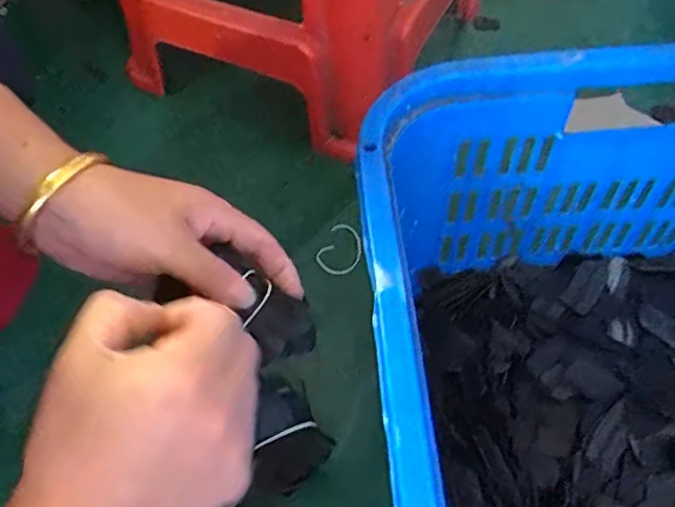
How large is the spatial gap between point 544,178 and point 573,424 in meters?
0.193

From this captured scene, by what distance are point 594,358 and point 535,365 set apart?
0.047 m

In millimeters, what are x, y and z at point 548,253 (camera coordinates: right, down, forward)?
(197, 0, 524)

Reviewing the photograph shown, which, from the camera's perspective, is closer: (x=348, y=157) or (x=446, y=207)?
(x=446, y=207)

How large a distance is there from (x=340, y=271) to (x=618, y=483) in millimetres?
315

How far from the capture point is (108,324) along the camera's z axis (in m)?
0.248

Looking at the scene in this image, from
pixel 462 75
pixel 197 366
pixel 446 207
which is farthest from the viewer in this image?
pixel 446 207

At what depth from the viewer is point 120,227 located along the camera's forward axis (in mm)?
276

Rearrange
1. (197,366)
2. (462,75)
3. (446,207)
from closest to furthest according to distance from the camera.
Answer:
(197,366) < (462,75) < (446,207)

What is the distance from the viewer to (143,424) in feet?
0.717

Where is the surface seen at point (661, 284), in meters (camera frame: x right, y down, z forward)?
(0.290, 0.028, 0.503)

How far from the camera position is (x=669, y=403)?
0.444 metres

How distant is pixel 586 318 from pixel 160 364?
0.380 metres

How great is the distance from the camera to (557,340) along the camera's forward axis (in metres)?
0.472

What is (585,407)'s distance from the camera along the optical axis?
43.7cm

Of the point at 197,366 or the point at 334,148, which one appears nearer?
the point at 197,366

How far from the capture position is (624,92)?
0.403 meters

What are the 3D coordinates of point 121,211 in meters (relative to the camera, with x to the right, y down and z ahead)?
(-0.106, -0.021, 0.275)

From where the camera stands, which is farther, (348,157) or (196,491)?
(348,157)

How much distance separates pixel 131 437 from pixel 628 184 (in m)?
0.436

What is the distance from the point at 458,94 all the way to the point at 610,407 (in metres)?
0.268

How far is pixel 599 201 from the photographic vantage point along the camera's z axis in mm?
484

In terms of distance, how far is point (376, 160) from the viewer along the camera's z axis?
1.109ft
